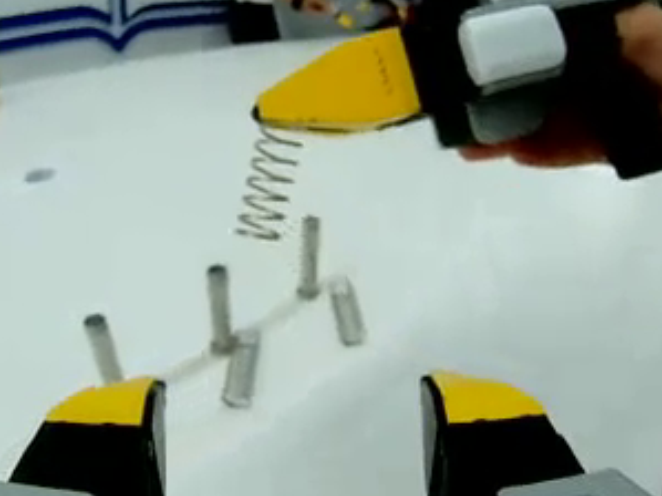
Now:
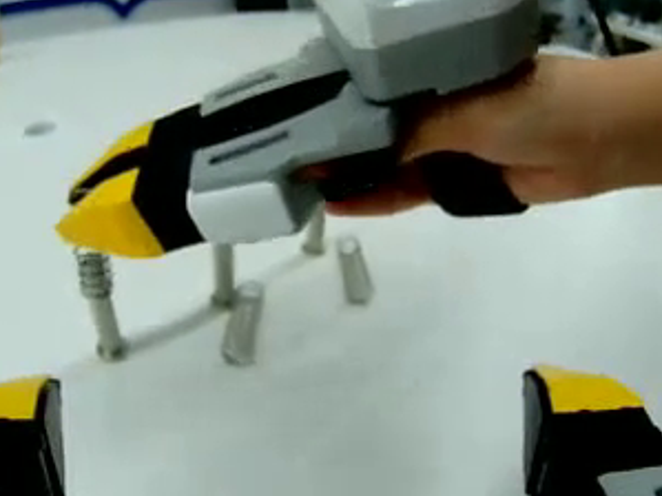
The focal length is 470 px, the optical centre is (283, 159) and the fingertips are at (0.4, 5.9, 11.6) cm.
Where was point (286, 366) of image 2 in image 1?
[283, 407]
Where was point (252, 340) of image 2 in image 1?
[251, 383]
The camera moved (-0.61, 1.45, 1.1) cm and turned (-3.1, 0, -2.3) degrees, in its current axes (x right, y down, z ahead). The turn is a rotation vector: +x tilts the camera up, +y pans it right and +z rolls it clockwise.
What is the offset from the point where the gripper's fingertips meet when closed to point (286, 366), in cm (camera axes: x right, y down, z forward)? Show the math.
In image 1: (283, 407)
Lens distortion: too large to triangulate
Depth by eye ≈ 21.7 cm
Right of the camera ≈ 0.2 cm
Down from the camera ≈ 10.3 cm
Offset = (right, down, depth) - fingertips = (0.2, 10.3, 21.7) - (0.4, 5.9, 11.6) = (-0.2, 4.4, 10.1) cm
Between the fingers? no
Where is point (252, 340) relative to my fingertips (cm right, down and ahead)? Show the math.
In image 1: (251, 383)
Lens distortion: too large to triangulate
Depth by eye ≈ 22.9 cm
Right of the camera ≈ -1.6 cm
Down from the camera ≈ 9.3 cm
Offset = (right, down, depth) - fingertips = (-1.6, 9.3, 22.9) - (0.4, 5.9, 11.6) = (-2.0, 3.4, 11.3) cm
Between the fingers? no
